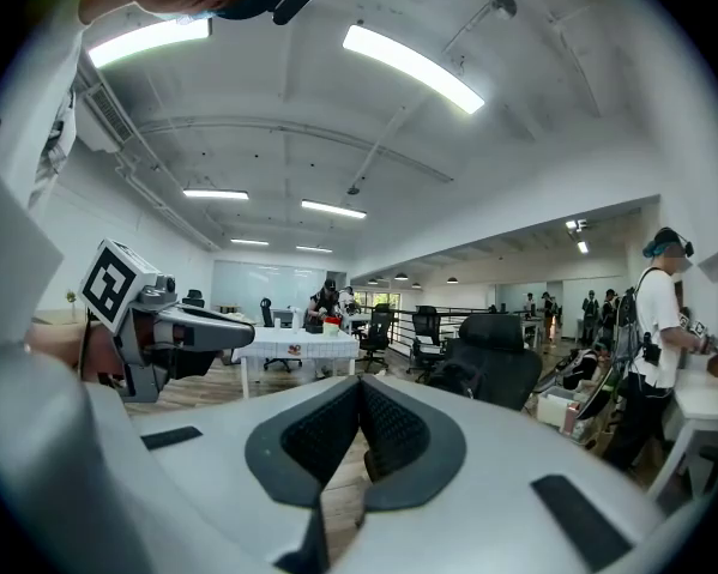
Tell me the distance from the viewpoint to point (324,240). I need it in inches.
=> 253.3 in
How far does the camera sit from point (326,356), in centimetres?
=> 178.7 cm
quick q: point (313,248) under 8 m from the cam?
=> yes
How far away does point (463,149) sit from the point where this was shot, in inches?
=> 82.7 in
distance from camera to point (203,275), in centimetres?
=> 504.3 cm
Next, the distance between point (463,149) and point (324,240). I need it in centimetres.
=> 518.9 cm
